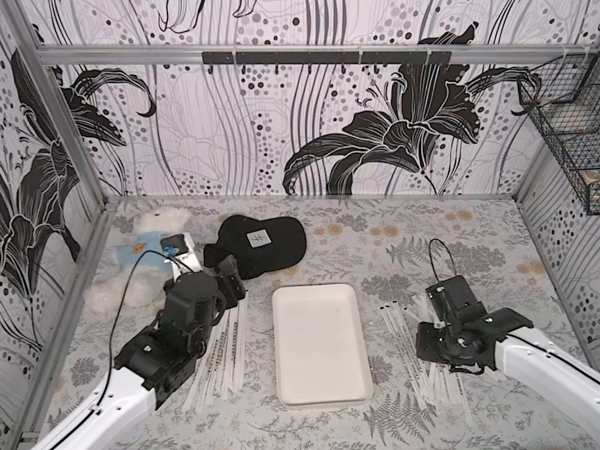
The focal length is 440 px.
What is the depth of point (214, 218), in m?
1.190
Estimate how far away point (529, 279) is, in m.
1.067
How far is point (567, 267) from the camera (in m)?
1.091
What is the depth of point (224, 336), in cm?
97.0
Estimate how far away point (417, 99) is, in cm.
105.7
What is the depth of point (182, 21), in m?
0.904
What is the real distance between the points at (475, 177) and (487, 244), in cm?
21.1
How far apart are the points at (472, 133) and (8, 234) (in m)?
1.089
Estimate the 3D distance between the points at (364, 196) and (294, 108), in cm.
34.0
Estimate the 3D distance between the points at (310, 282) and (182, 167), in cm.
47.5
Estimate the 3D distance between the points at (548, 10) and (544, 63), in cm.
10.4
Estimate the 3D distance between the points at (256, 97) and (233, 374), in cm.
62.7
